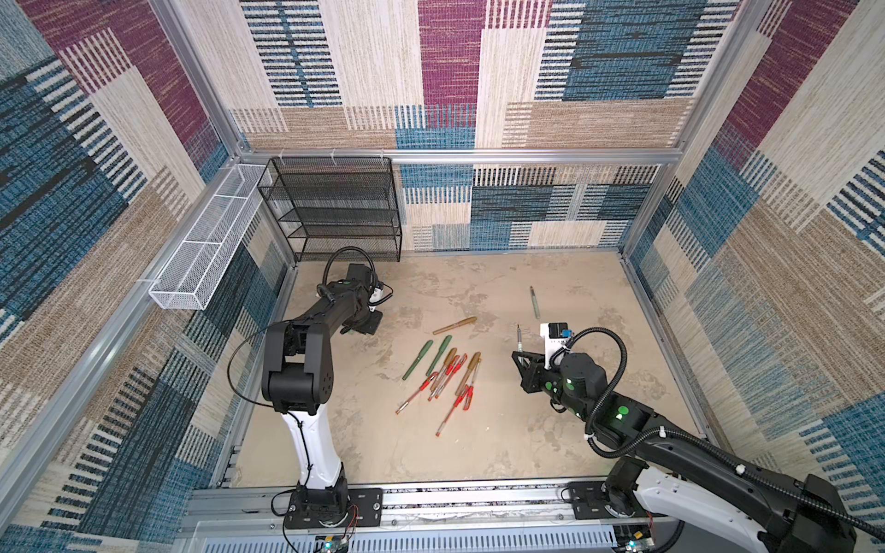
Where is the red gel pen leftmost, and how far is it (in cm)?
(423, 386), 92.2 cm
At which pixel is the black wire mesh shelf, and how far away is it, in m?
(329, 209), 1.111 m
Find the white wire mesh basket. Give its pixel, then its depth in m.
(191, 277), 0.719 m
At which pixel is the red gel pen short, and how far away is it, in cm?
(470, 394), 90.6 cm
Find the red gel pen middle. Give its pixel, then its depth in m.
(451, 375), 0.940 m
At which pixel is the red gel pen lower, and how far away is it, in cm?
(461, 396), 90.4 cm
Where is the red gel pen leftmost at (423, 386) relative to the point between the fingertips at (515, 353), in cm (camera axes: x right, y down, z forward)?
-21.4, 11.3, 13.9
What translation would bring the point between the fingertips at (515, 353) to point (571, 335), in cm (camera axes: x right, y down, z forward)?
8.6, -5.7, -11.5
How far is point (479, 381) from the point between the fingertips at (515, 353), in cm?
19.4
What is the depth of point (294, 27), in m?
0.732
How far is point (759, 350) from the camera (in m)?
0.742
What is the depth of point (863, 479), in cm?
56.4
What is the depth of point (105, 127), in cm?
58.6
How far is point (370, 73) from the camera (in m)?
0.804
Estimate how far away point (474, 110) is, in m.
0.884
